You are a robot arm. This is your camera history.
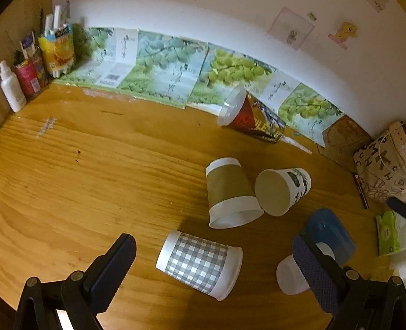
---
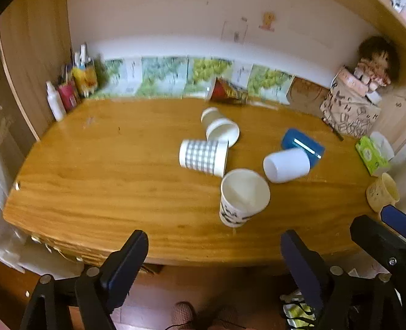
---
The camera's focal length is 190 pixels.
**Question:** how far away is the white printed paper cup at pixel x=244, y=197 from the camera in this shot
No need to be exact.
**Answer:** 263 mm

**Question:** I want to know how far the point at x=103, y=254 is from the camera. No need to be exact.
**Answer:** 270 mm

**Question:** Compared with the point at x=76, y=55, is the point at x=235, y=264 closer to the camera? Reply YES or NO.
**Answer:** YES

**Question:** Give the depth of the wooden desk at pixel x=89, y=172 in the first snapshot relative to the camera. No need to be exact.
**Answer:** 247 mm

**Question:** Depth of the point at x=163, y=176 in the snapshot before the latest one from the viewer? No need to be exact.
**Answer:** 276 mm

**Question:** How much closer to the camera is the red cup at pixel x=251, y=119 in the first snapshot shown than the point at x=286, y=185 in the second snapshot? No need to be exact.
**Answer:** 70 mm

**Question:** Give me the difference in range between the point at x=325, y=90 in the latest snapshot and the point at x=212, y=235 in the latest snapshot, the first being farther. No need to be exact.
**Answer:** 272 mm

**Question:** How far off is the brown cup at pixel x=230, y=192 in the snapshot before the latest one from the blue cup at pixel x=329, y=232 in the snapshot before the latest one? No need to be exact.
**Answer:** 191 mm

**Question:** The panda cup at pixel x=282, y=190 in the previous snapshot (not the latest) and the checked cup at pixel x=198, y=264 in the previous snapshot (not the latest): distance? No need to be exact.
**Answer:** 157 mm

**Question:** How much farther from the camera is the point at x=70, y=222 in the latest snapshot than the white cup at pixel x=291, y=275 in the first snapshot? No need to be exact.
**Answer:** 74 mm

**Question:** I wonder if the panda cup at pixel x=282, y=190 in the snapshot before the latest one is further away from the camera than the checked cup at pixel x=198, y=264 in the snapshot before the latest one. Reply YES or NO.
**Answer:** YES

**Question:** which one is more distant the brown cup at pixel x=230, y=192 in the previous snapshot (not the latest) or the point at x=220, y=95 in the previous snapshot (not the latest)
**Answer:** the point at x=220, y=95 in the previous snapshot (not the latest)

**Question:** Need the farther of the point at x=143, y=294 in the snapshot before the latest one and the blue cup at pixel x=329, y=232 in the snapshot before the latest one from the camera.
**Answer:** the blue cup at pixel x=329, y=232 in the snapshot before the latest one

